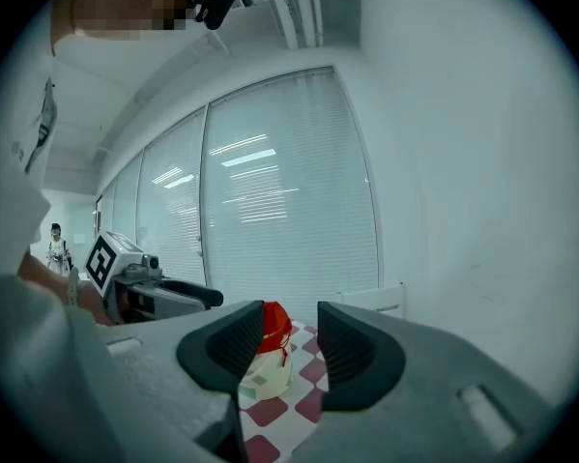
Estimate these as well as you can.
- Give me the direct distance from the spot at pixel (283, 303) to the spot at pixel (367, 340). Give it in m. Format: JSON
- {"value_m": 0.833}
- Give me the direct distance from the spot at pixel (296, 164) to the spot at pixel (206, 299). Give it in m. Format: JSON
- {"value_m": 0.786}
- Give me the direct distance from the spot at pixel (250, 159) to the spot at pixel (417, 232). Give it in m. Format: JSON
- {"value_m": 1.040}
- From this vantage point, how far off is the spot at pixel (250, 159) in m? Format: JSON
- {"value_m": 0.865}
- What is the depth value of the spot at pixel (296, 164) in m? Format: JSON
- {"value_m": 0.793}
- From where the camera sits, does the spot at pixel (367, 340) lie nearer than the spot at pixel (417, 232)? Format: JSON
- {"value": true}
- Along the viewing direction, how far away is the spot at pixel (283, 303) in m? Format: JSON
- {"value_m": 0.793}
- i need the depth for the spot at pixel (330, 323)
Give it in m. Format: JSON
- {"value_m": 0.080}
